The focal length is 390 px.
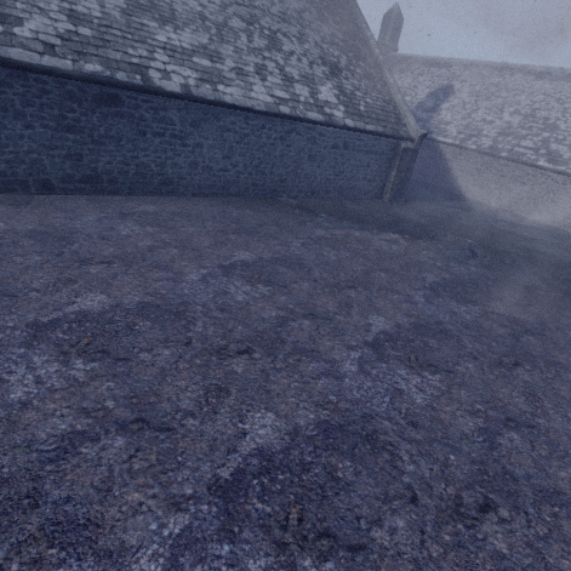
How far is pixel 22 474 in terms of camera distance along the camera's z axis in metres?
3.67

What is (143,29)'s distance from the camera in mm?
9958

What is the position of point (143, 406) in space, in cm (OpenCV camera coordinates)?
(-151, 128, 451)

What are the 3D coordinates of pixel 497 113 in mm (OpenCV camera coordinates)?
(13887, -11272, 23252)

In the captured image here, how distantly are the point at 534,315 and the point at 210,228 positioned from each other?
793 cm

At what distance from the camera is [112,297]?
6.26m

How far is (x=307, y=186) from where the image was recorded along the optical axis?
14192mm

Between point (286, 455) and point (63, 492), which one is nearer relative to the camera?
point (63, 492)

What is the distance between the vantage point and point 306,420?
15.5 feet

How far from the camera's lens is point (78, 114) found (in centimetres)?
912

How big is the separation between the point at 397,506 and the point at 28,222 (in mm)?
8189

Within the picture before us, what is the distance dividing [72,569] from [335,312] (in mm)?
4897

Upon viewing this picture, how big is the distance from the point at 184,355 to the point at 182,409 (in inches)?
36.3

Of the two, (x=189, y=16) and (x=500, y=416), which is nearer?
(x=500, y=416)

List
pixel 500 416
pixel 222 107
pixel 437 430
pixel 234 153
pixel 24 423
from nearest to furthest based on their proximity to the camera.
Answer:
pixel 24 423, pixel 437 430, pixel 500 416, pixel 222 107, pixel 234 153

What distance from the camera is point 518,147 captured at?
21024 millimetres

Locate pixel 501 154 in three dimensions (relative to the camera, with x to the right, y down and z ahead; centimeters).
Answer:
(1276, -775, 2124)

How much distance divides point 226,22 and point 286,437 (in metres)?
12.7

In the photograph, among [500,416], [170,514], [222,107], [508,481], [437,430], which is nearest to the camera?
[170,514]

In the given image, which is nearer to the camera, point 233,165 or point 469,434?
point 469,434

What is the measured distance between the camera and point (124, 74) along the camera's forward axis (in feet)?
30.1

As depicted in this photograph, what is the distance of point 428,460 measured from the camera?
450cm

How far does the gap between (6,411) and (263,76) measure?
11.3m
